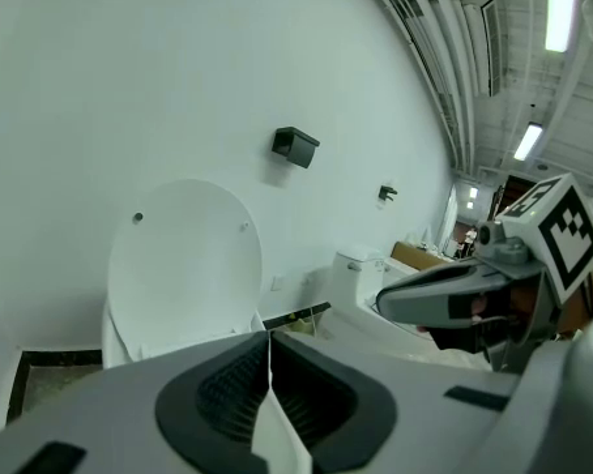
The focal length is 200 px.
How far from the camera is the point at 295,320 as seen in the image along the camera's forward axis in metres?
1.308

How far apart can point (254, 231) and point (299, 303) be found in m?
0.943

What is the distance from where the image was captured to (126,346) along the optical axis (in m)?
0.294

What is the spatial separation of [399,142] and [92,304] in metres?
2.258

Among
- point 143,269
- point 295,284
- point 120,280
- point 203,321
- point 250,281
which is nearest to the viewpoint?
point 120,280

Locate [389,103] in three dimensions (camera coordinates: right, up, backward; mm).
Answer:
(750, 1022, -1314)

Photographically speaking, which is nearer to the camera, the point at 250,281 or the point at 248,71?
the point at 250,281

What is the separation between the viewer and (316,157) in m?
0.979

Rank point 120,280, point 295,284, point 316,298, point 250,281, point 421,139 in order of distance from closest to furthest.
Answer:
point 120,280 → point 250,281 → point 295,284 → point 316,298 → point 421,139

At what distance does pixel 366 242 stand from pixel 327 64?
52.62 inches

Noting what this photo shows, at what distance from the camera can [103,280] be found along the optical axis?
1.588 feet

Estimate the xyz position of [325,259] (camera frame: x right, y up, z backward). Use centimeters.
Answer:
(20.0, -15.0, -133.6)

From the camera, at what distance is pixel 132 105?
0.400 metres

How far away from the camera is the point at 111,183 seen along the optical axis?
436 millimetres

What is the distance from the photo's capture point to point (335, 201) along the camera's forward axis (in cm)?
119.8

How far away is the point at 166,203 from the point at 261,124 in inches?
21.60

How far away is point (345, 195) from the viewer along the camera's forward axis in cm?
125.3

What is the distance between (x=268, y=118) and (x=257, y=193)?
0.322 m

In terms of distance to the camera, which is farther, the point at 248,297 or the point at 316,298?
the point at 316,298

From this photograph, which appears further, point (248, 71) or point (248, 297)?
point (248, 71)

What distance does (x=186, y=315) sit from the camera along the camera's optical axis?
1.342ft

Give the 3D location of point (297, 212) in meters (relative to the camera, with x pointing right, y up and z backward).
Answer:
(0.004, 0.128, -1.013)

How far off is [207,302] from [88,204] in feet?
1.595
